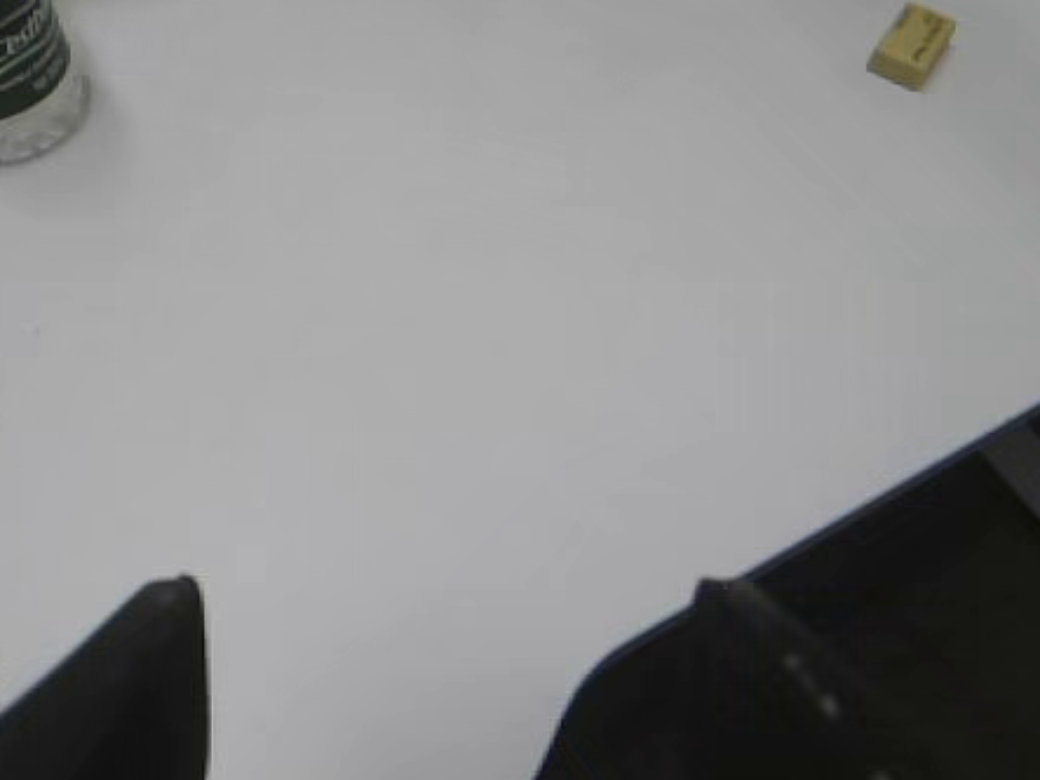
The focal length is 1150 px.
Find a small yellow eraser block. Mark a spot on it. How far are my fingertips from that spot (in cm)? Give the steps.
Where the fingertips would meet: pixel (442, 694), depth: about 12.0 cm
Small yellow eraser block: pixel (914, 43), depth: about 43.9 cm
Forward = object depth - fingertip depth = 43.9 - 12.0 = 31.9 cm
Right of the fingertips: about 18.5 cm
Down from the fingertips: about -15.2 cm
Distance = sqrt(forward^2 + right^2 + down^2) = sqrt(31.9^2 + 18.5^2 + (-15.2)^2) = 39.9 cm
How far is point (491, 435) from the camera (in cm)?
36.9
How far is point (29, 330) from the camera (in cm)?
39.3
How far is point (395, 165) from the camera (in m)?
0.43
